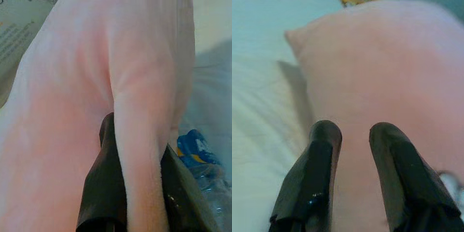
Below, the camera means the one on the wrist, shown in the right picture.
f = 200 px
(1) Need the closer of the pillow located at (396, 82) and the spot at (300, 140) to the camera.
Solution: pillow located at (396, 82)
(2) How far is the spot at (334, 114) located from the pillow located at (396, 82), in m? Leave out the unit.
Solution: 0.074
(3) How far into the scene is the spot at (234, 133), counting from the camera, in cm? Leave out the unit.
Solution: 23.1
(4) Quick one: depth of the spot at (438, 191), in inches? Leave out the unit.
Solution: 2.5
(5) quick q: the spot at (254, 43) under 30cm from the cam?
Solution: No
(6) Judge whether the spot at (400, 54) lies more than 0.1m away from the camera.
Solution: Yes
